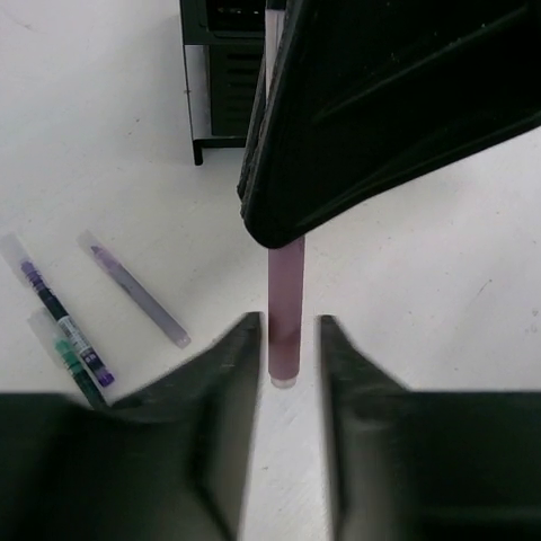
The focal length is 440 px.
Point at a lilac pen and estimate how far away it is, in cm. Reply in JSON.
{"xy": [104, 258], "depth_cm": 34.3}
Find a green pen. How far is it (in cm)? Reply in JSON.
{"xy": [49, 333], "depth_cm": 31.7}
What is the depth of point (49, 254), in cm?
33.9
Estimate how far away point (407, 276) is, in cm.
38.2
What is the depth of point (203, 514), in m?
0.074
